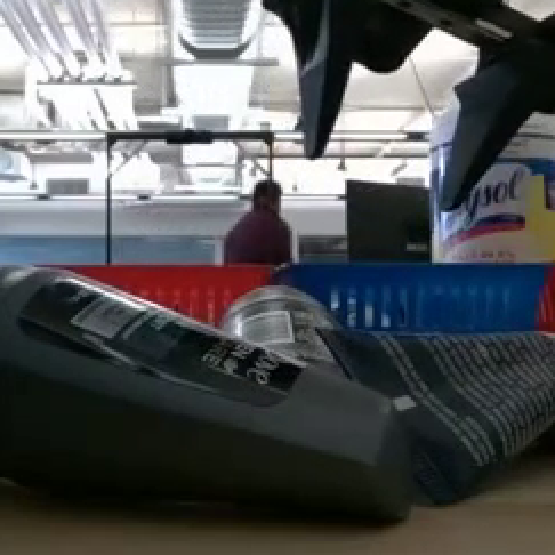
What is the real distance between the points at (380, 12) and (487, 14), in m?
0.058
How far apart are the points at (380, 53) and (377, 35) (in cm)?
1.3
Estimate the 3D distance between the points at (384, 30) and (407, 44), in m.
0.015
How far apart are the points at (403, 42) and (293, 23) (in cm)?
8.8
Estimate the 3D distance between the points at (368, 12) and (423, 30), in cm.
2.9
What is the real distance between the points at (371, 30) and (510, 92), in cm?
9.5
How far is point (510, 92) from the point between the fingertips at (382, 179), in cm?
6.1
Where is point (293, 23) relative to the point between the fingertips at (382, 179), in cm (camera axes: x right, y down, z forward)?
-3.5, -6.6, 1.1
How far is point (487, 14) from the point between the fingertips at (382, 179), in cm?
8.8
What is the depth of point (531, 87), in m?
0.298
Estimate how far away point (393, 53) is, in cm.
38.3
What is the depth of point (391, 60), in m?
0.388
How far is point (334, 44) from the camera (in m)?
0.283
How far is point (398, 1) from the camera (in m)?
0.317
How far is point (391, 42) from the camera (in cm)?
37.7
